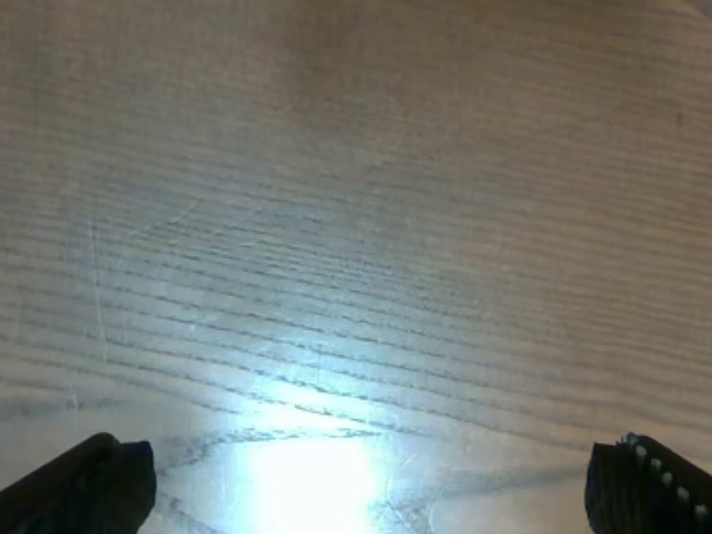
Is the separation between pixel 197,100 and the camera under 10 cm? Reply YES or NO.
NO
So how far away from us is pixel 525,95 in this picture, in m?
roughly 0.219 m
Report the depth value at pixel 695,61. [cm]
roughly 21.9 cm
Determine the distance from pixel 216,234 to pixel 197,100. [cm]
roughly 4.8 cm
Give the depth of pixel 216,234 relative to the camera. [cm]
roughly 22.7 cm
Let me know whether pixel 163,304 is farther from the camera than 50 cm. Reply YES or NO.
NO
